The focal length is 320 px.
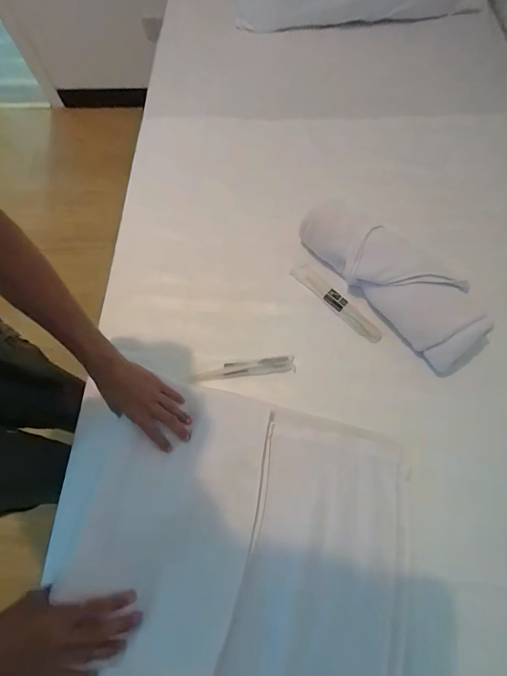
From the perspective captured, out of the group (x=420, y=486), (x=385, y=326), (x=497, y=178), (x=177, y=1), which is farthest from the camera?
(x=177, y=1)

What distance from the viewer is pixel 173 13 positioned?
1.10 meters

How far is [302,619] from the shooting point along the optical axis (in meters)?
0.40

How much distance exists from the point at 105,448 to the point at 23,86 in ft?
7.58

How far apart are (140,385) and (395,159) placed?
2.264 feet

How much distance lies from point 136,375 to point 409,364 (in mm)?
432

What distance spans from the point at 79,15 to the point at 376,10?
1090 mm

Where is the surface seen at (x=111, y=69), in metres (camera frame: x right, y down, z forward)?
(-0.575, -1.090, 1.308)

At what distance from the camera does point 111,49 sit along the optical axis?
1.25 meters

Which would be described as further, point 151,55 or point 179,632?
point 151,55

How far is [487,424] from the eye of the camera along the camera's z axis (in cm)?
51.5

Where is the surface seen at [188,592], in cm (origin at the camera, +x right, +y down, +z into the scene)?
(-8.1, 32.0, 40.8)

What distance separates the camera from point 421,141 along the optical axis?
0.69 m

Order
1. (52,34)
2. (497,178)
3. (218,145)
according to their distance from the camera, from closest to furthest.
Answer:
(497,178) < (218,145) < (52,34)

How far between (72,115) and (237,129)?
3.998 feet

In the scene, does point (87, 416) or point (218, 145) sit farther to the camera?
point (218, 145)

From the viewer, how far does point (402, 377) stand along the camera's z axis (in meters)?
0.54

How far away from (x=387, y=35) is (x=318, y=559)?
1217mm

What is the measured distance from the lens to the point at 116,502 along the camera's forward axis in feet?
1.48

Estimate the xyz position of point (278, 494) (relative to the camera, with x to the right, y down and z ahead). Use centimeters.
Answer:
(3.6, 22.6, 47.0)

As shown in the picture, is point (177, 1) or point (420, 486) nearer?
point (420, 486)

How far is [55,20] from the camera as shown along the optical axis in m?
1.21

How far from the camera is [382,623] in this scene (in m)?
0.39
